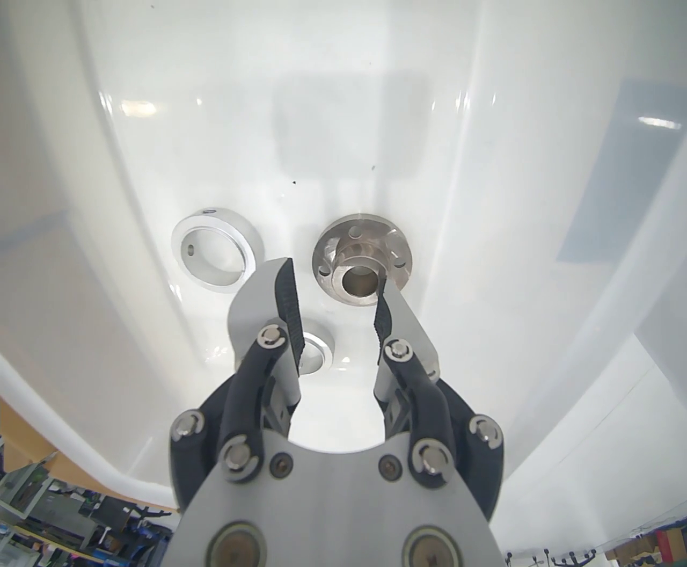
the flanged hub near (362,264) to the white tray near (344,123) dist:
67 mm
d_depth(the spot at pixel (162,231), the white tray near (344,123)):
38 mm
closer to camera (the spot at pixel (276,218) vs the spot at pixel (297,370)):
The spot at pixel (297,370)
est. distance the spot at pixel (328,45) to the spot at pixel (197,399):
298 mm
